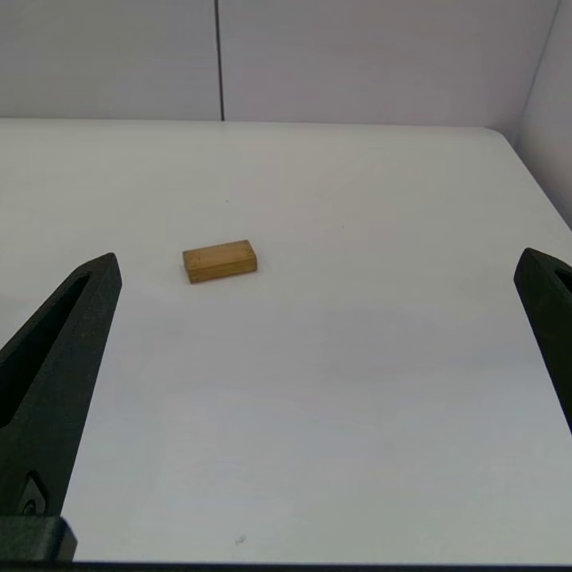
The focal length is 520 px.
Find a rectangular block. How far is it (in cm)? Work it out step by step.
Position in the image: (220, 260)
Edges: (186, 267), (255, 254)
Size in the image = √((255 - 186)² + (267 - 254)²) = 70 px
Physical size ≈ 6.1 cm
Distance = focal length × physical size / size in the image = 520 × 6.1 / 70 = 45.3 cm
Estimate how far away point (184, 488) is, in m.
0.308
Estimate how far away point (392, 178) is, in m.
0.584
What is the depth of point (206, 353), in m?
0.390
